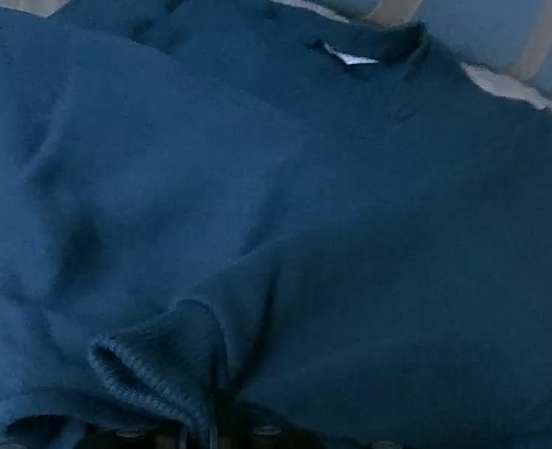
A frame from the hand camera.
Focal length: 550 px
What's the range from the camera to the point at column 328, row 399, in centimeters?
Around 16.7 centimeters.
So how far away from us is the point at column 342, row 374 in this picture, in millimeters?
Around 173 millimeters.
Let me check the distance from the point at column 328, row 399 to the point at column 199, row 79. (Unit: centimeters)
Around 15.6 centimeters.
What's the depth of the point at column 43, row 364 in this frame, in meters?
Around 0.142 meters.
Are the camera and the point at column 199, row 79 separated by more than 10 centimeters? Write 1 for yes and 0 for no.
1
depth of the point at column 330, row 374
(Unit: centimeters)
Around 17.3 centimeters.
